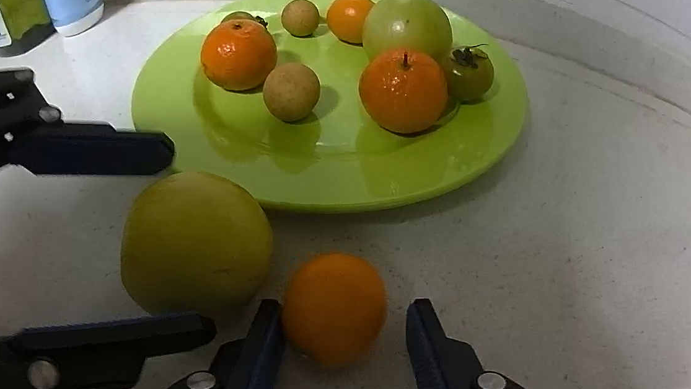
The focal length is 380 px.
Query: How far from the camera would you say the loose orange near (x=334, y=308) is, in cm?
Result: Maybe 9.9 centimeters.
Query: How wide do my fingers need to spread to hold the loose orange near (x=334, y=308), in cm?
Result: It's about 2.9 centimeters across.
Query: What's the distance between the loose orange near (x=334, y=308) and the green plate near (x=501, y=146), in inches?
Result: Around 4.1 inches, point to point.
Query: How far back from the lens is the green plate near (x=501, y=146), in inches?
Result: About 6.1 inches from the camera.
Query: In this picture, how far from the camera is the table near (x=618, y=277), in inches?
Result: Somewhere near 5.4 inches.
